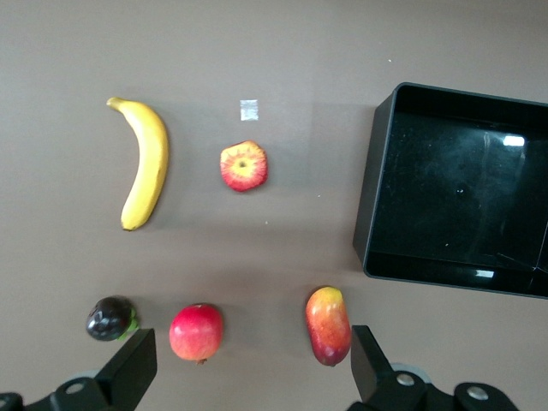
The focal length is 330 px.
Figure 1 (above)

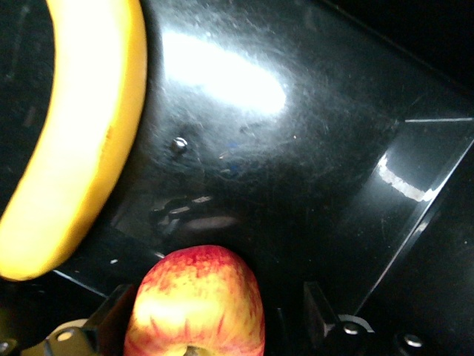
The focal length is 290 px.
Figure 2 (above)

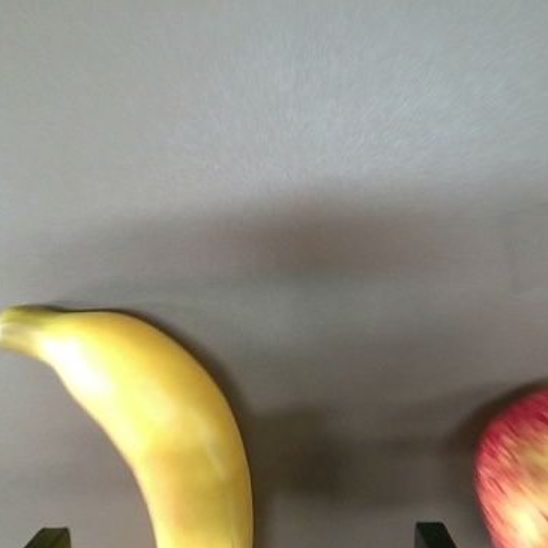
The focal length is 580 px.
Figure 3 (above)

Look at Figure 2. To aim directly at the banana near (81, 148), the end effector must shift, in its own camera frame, up.
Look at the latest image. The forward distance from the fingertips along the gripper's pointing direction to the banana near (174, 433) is 1.2 inches.
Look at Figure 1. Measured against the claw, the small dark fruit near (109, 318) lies left.
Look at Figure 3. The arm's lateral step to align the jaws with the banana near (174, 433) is 1.0 inches left.
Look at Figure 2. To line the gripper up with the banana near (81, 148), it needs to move 2.4 inches left.
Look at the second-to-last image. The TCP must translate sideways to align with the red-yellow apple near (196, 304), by 0.3 inches left.
